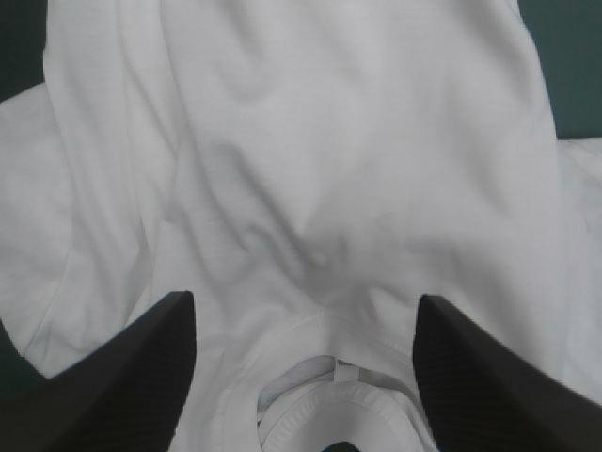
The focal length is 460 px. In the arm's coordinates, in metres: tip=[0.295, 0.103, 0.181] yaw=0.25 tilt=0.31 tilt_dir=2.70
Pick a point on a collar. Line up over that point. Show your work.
Collar: pixel (329, 378)
Where the gripper would land: (351, 243)
Error right in the image ≈ -0.009 m
Error up in the image ≈ -0.073 m
Image right, in the arm's axes = (cos(yaw), sin(yaw)) = (cos(0.25), sin(0.25)) = (0.969, 0.247)
Image up, in the arm's axes = (-sin(yaw), cos(yaw)) = (-0.247, 0.969)
Move = error right × image right + error up × image up = -0.009 × (0.969, 0.247) + (-0.073) × (-0.247, 0.969) = (0.009, -0.073) m
Target = tip + move = (0.295, 0.103) + (0.009, -0.073) = (0.304, 0.030) m
Length of the move = √(0.009² + (-0.073)²) = 0.074 m
Lined up before the move (within 0.02 m)? 0.074 ≥ 0.02, so no
